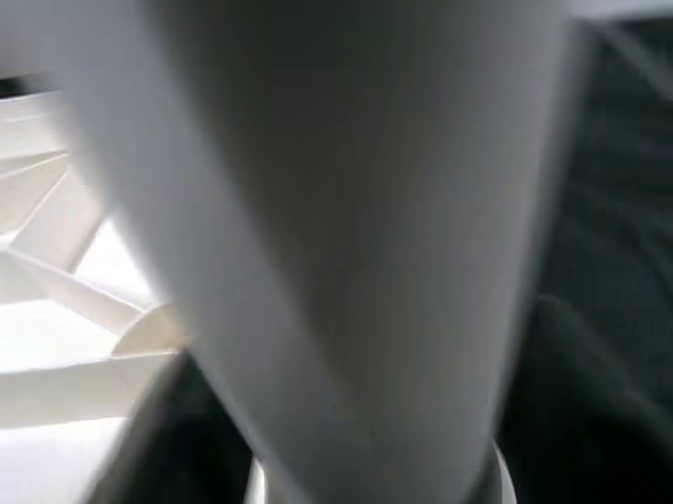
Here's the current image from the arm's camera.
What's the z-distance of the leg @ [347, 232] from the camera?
It's roughly 57mm from the lens.
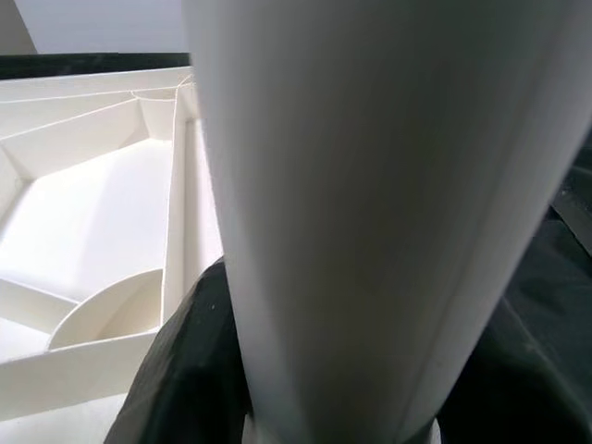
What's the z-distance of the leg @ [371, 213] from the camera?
It's roughly 50mm from the lens.
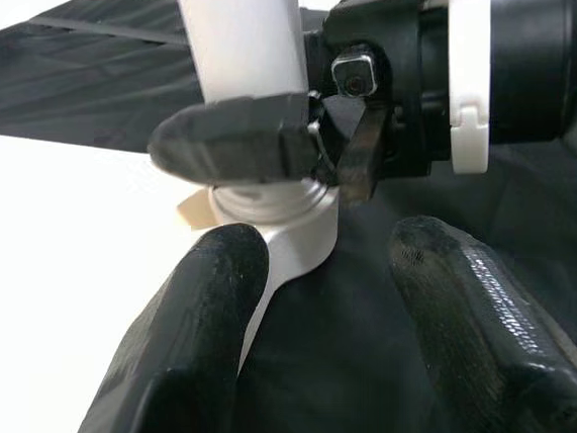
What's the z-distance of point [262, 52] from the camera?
It's roughly 129mm from the lens.
